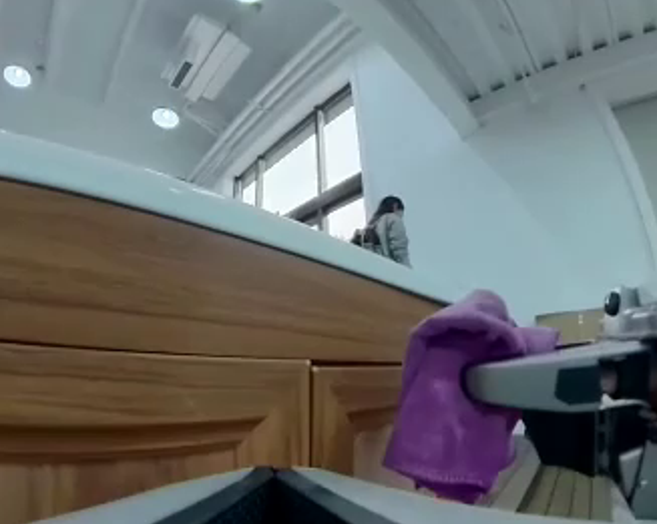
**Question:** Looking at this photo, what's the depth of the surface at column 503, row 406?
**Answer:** 16.1 cm

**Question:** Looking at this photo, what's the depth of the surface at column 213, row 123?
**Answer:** 567.3 cm

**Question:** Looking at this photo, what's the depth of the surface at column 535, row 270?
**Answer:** 210.5 cm

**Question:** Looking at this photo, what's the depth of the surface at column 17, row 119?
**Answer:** 353.1 cm

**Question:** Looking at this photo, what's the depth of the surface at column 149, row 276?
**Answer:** 13.4 cm

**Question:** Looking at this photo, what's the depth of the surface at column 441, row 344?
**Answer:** 18.3 cm

